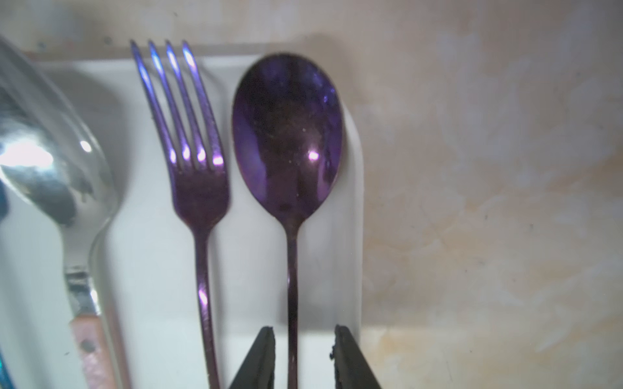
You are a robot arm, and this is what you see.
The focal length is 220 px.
Pointing the TCP at the fork near (198, 188) means moving it in the image up.
The TCP must translate sideways to align with the silver spoon near (50, 169), by 9.4 cm to the left.
Ignoring sideways offset, the fork near (198, 188) is ahead of the fingertips along the approach axis by 1.5 cm.
To center on the fork near (198, 188), the arm must translate left.
The approach-axis offset between the TCP and the silver spoon near (50, 169) is 0.9 cm.
